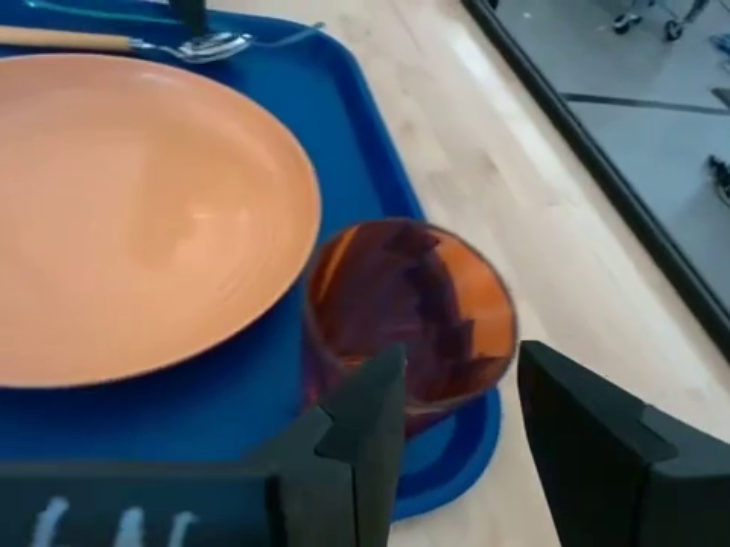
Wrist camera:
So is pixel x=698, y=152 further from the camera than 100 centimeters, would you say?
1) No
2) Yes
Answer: 2) Yes
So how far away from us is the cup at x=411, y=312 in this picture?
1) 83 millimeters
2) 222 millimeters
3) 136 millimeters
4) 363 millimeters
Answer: 2) 222 millimeters
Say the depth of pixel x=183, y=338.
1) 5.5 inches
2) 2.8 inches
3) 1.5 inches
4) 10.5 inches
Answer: 4) 10.5 inches
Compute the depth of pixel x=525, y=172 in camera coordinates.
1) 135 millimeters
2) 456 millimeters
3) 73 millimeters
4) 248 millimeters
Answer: 2) 456 millimeters
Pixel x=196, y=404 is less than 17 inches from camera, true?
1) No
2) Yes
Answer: 2) Yes
